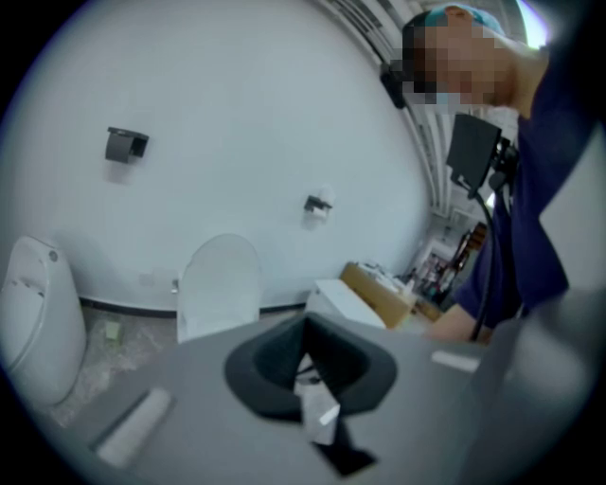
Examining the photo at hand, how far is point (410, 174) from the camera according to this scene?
1666 millimetres

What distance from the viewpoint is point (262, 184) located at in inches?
29.60

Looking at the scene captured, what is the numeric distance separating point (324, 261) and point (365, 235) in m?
0.63

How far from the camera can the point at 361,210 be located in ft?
4.38

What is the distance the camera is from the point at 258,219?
83.0 cm

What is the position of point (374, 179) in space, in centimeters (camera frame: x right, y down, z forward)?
(69.7, -62.1, 125.7)

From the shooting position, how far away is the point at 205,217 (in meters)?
0.66

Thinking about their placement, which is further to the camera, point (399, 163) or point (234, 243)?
point (399, 163)

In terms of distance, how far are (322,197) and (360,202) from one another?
53.4 centimetres

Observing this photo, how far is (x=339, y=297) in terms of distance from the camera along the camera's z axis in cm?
108.6

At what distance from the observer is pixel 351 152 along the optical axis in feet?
3.21

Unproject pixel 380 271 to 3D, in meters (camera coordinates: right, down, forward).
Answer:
(0.998, 0.379, 1.715)

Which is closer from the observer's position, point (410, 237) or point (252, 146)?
point (252, 146)

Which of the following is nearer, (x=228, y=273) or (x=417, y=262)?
(x=228, y=273)

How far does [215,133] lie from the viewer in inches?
20.09

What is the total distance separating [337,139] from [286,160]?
17.02 inches

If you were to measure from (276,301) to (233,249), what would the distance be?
0.87 m

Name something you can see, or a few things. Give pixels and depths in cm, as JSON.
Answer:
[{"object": "lid", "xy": [220, 279], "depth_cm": 51.8}]
